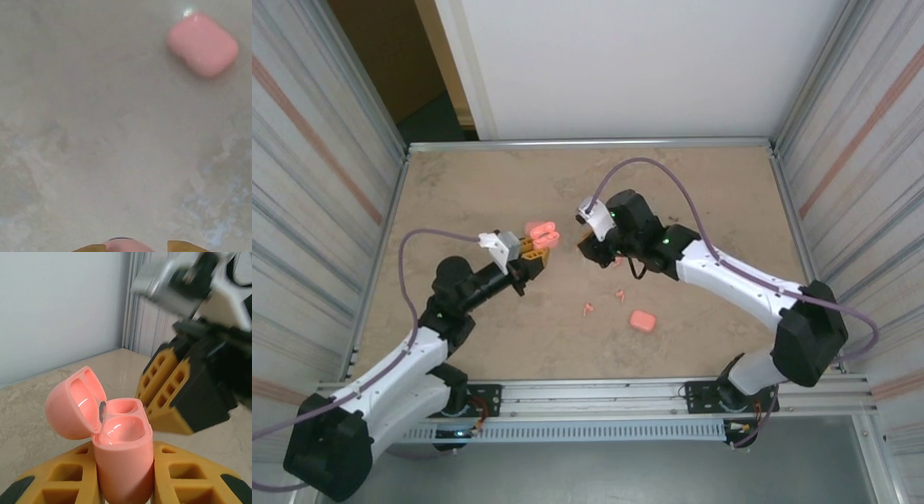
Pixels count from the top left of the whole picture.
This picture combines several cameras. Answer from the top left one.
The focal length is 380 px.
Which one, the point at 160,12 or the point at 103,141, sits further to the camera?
the point at 160,12

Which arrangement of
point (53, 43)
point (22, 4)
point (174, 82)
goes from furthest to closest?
point (22, 4) → point (53, 43) → point (174, 82)

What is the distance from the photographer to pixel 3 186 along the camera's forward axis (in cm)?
30.5

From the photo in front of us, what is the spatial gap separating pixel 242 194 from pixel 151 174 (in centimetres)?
7.1

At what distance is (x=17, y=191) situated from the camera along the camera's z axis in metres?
0.303

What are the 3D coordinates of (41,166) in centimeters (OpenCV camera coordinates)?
(-6.8, 3.3, 31.0)

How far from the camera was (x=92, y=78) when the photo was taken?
0.340 metres

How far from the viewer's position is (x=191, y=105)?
321mm

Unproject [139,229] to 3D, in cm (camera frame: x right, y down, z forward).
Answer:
(1.0, 7.7, 28.2)

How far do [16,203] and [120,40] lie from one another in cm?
17.2

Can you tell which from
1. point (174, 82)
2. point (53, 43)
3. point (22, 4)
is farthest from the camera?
point (22, 4)

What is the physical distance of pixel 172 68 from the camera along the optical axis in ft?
1.105

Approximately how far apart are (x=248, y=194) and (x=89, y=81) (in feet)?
0.542

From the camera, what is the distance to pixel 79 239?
28.3cm

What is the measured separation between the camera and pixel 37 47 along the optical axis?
0.360 m

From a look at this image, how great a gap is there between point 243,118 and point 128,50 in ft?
0.396

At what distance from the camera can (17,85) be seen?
0.345 meters

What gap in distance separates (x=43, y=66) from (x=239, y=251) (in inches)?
8.97

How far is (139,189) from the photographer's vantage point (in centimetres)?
29.5

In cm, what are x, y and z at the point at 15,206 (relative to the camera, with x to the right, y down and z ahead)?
(-8.7, 6.3, 29.8)

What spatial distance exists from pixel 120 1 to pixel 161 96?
0.115 metres

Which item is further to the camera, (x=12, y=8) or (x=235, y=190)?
(x=12, y=8)

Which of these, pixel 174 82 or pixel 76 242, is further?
pixel 174 82
